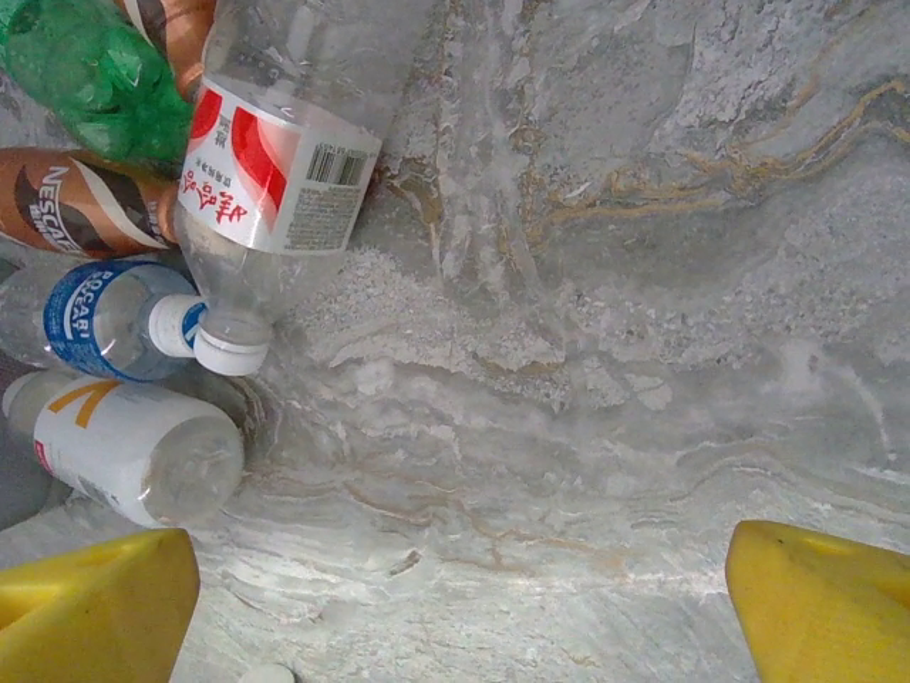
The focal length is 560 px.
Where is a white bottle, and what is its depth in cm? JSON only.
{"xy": [157, 454], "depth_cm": 25.9}
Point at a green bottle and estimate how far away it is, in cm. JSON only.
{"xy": [74, 56], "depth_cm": 25.2}
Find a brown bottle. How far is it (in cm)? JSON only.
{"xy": [74, 202], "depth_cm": 27.1}
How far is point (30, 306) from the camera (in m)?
0.294
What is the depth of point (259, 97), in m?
0.187
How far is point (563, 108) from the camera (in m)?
0.197
